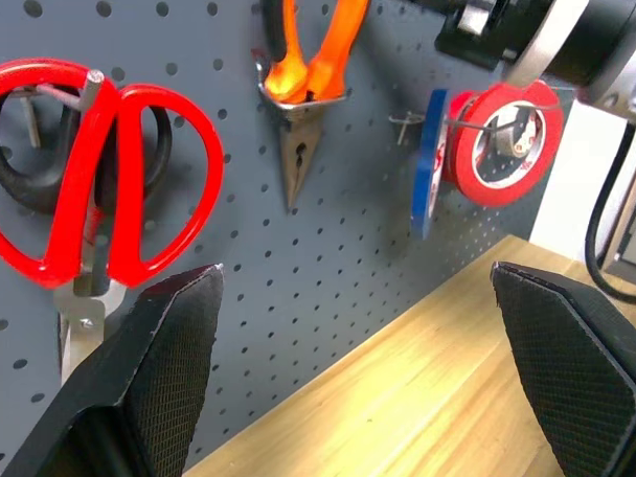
Operator: Tell me how far into the scene the surface at 37,27 sits, measured from the camera. [inches] No need to be exact.
Robot: The distance from the camera to the surface at 37,27 is 6 in.
Operator: Tell me how far into the scene the orange-handled pliers at 301,93 sits, measured from the camera. [inches] No need to be exact.
Robot: The distance from the camera to the orange-handled pliers at 301,93 is 9 in.
Operator: Tell me how far into the scene the surface at 451,266 sits, measured from the camera. [inches] No need to be exact.
Robot: The distance from the camera to the surface at 451,266 is 20 in.
Operator: Tell me how far into the scene the surface at 334,255 sits, measured from the camera. [inches] No need to be exact.
Robot: The distance from the camera to the surface at 334,255 is 13 in.
Operator: Tell me how far into the scene the surface at 366,400 sits, measured from the camera. [inches] No need to be exact.
Robot: The distance from the camera to the surface at 366,400 is 14 in.
